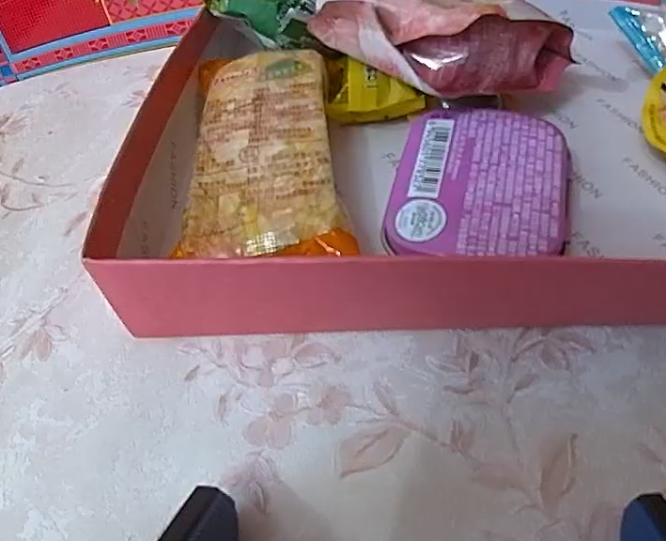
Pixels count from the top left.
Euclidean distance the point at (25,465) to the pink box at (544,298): 13.9 cm.
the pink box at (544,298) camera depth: 12.4 cm.
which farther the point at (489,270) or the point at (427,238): The point at (427,238).
